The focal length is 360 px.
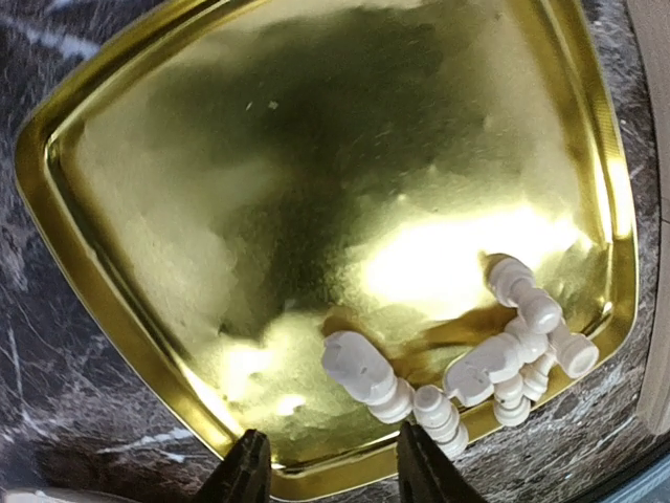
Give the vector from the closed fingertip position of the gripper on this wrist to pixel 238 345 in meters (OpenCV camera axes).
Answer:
(-0.032, -0.023, 0.022)

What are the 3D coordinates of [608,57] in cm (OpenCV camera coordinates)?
(10.2, -7.1, 8.8)

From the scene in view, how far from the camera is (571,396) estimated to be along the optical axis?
141 mm

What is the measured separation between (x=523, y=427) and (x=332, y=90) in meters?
0.17

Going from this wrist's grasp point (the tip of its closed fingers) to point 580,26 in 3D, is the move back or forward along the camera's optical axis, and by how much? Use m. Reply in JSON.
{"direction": "back", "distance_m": 0.017}

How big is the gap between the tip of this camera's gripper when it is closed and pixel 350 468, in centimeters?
5.8

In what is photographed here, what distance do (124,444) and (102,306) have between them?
0.09 m

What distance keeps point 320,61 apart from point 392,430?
0.443ft

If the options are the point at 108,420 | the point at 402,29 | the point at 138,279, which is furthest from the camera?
the point at 108,420

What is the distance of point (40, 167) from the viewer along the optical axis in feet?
0.28

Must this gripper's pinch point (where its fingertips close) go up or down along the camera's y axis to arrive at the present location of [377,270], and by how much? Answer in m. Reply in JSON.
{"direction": "up", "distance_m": 0.049}

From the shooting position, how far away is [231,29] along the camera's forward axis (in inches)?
3.21

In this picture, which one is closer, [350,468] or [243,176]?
[243,176]

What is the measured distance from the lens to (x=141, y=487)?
14.8cm

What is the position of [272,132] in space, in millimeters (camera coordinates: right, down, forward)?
(-14, -32, 93)

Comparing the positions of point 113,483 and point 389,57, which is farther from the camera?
point 113,483

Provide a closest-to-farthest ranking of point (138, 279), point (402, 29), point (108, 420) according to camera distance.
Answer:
1. point (402, 29)
2. point (138, 279)
3. point (108, 420)

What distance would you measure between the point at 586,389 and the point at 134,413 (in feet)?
0.70

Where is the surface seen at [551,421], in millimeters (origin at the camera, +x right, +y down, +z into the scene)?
(116, 87, 146)

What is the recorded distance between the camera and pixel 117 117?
3.43 inches

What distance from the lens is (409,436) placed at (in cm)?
8.4

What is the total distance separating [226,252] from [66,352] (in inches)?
3.48

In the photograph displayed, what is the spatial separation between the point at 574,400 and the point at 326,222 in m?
0.16

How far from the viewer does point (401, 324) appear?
0.378ft

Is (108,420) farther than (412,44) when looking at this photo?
Yes

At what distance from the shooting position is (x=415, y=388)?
126mm

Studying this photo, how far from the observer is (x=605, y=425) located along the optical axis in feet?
0.51
